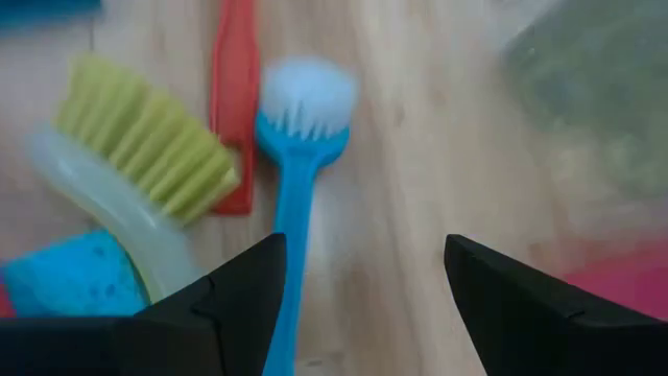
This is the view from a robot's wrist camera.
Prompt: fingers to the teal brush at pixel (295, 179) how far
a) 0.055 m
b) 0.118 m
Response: a

